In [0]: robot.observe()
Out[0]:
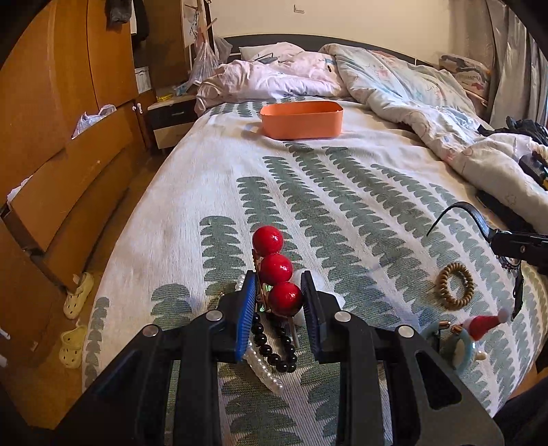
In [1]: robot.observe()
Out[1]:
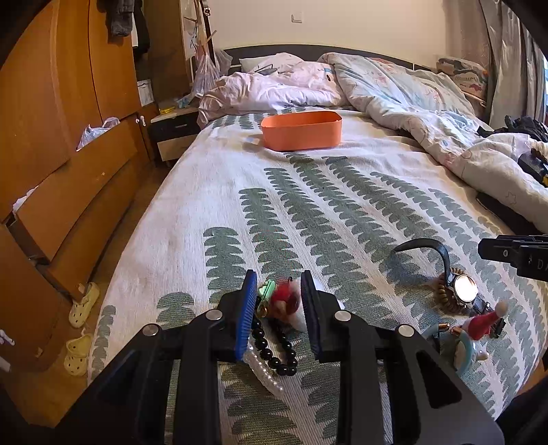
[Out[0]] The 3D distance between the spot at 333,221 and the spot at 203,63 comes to 1321 millimeters.
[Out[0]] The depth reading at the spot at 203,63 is 978 millimeters.
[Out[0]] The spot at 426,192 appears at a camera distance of 278 millimeters.
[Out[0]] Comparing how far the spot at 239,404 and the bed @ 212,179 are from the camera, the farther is the bed @ 212,179.
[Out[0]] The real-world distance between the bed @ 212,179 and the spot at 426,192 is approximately 357 millimeters.
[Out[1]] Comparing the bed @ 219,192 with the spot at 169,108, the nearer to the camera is the bed @ 219,192.
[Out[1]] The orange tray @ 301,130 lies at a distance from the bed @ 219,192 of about 239 millimeters.
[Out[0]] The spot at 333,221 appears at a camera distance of 265 millimeters.
